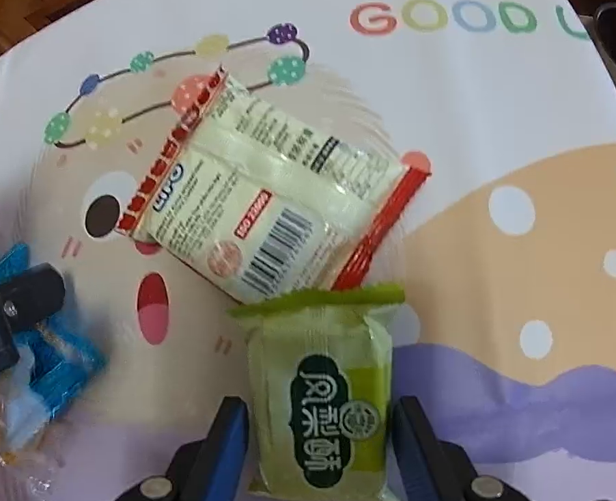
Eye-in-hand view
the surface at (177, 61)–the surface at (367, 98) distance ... 8.4 cm
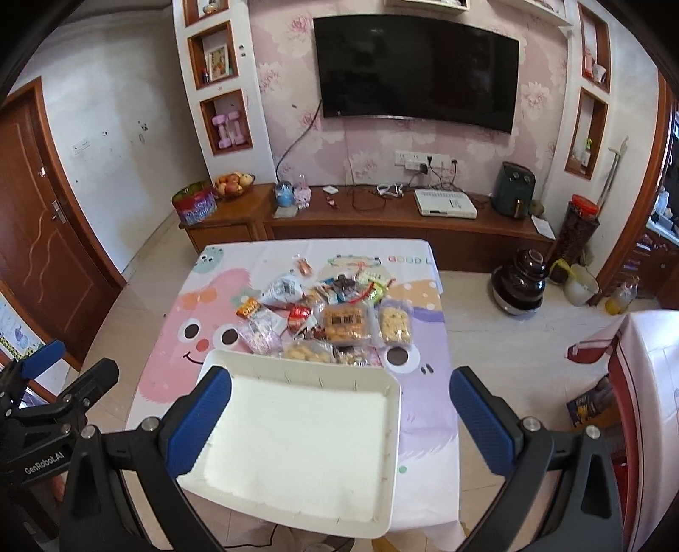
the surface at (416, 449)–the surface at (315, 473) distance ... 16.2 cm
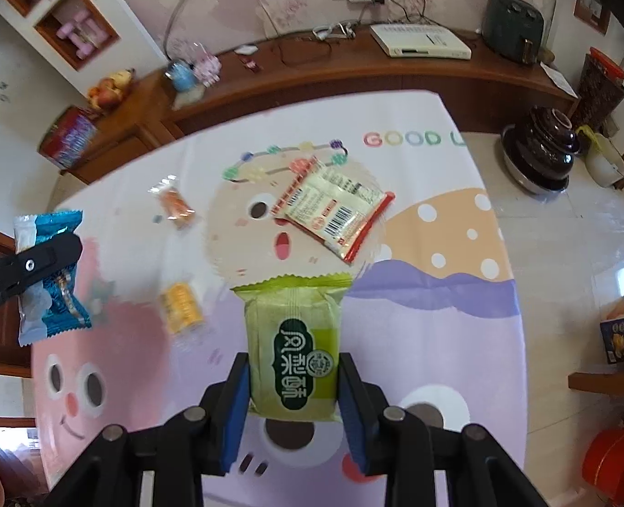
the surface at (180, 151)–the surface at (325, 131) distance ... 18.5 cm
